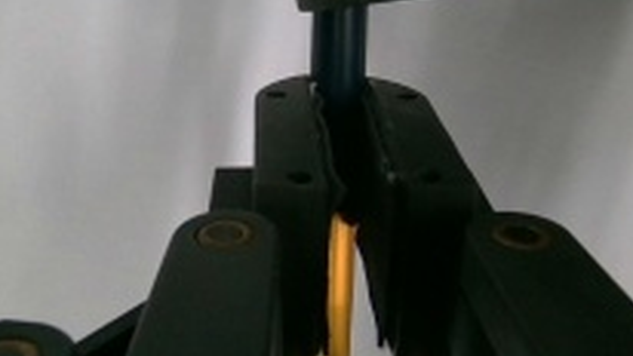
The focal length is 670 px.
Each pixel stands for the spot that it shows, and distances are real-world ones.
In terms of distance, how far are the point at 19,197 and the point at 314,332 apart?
8.9cm

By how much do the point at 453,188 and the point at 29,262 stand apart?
0.106 metres

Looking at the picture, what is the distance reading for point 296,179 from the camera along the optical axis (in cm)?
7.7

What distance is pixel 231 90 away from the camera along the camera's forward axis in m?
0.144

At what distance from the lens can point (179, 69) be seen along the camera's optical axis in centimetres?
14.0

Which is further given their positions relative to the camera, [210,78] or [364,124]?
[210,78]

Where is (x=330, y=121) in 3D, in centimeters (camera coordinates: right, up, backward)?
(0.2, 0.8, -9.6)

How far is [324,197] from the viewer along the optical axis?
75 millimetres

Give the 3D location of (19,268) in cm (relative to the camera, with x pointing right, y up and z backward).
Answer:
(-6.6, -2.0, -14.6)

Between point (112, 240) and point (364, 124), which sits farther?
point (112, 240)

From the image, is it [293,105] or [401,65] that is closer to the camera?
[293,105]

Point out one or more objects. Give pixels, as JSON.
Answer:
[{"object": "pen", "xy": [339, 299]}]

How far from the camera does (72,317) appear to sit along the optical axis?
6.02 inches

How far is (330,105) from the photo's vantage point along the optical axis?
0.312 feet

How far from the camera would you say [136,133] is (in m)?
0.142

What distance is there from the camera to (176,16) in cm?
13.5

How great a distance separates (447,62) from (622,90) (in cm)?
4.9

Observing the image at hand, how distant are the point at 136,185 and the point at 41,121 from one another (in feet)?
0.080
